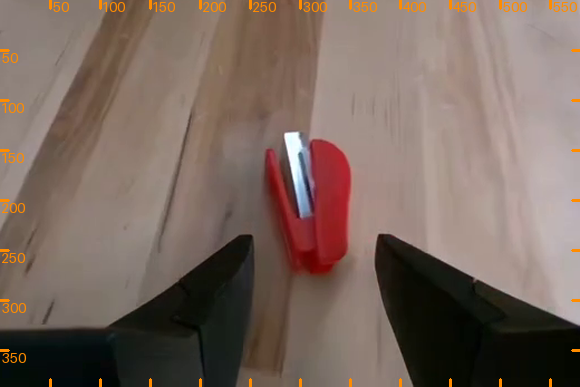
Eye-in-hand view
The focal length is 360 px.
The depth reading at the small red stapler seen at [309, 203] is 11 centimetres.
